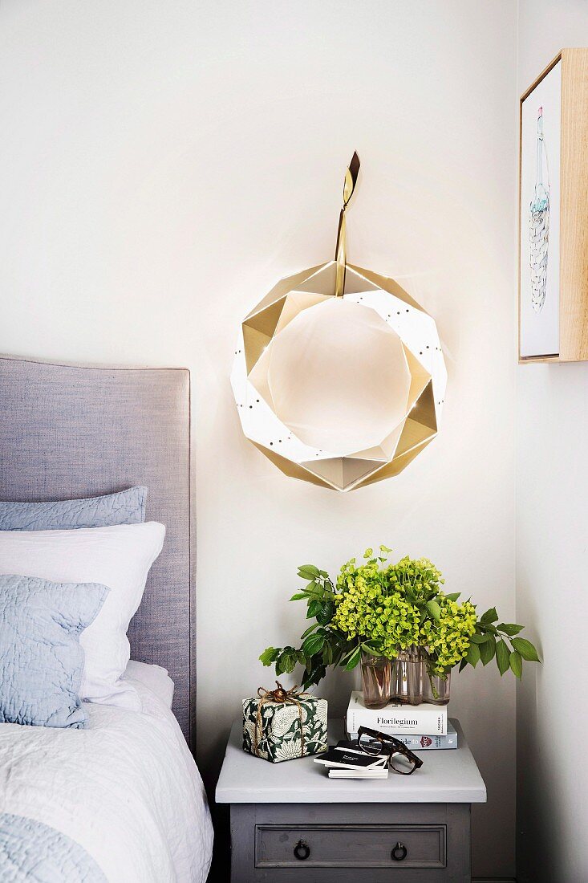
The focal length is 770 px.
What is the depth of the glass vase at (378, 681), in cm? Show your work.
Edges: (375, 657), (373, 709)
True size ~ 13.0 cm
Apparent size = sqrt((375 - 373)**2 + (709 - 657)**2) = 52 px
Depth = focal length * true size / apparent size = 770 * 13.0 / 52 = 192.5 cm
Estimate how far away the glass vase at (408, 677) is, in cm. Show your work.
Edges: (412, 647), (410, 705)
True size ~ 14.6 cm
Apparent size = sqrt((412 - 410)**2 + (705 - 647)**2) = 58 px
Depth = focal length * true size / apparent size = 770 * 14.6 / 58 = 193.8 cm
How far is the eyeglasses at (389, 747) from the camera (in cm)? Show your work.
Edges: (358, 728), (420, 768)
True size ~ 17.2 cm
Apparent size = sqrt((420 - 358)**2 + (768 - 728)**2) = 74 px
Depth = focal length * true size / apparent size = 770 * 17.2 / 74 = 179.0 cm
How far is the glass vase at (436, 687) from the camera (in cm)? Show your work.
Edges: (425, 664), (425, 702)
True size ~ 9.7 cm
Apparent size = 702 - 664 = 38 px
Depth = focal length * true size / apparent size = 770 * 9.7 / 38 = 196.6 cm
